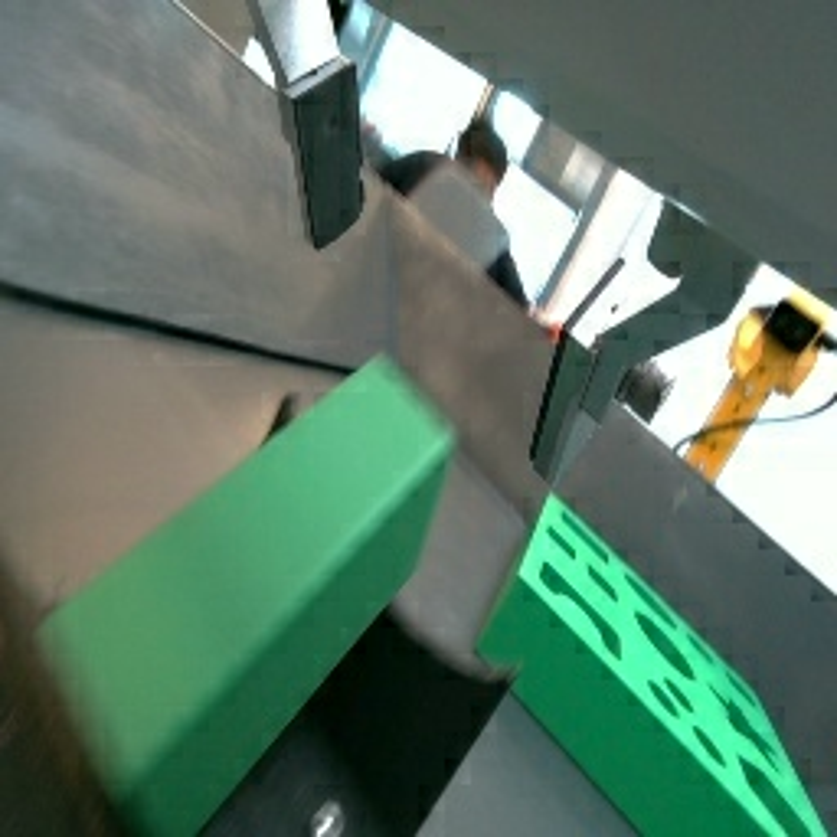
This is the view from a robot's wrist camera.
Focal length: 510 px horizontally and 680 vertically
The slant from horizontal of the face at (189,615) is 35 degrees.
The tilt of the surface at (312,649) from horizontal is 90 degrees.
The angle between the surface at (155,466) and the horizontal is 0 degrees.
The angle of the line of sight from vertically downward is 76 degrees.
